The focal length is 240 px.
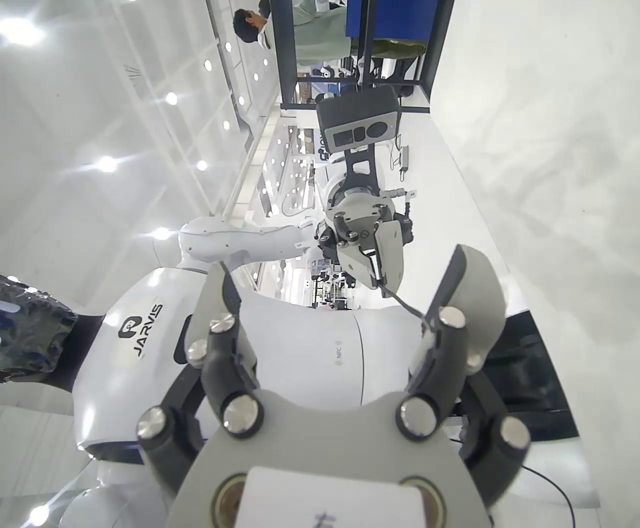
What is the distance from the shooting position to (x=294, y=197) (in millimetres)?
6352

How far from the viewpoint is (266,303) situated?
449 mm

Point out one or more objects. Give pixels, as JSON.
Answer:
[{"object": "zip tie", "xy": [402, 301]}]

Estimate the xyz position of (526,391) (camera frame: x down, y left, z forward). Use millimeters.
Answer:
(361, -512, 594)

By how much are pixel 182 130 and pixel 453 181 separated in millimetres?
4549

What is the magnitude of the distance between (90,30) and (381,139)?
449.2cm

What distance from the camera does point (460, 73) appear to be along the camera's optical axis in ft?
1.235

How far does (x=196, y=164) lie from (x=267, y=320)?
5.135 meters

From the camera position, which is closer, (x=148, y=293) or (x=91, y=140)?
(x=148, y=293)

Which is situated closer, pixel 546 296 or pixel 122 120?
pixel 546 296

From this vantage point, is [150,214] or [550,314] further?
[150,214]

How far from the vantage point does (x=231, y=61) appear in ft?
15.944

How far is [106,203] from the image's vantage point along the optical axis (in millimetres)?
3058

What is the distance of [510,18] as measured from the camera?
0.257 meters

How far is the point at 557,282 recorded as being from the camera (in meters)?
0.204

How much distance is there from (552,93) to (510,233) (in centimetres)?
13.7

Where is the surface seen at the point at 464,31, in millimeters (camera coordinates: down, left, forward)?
(-352, -218, 362)

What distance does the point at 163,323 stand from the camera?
12.75 inches
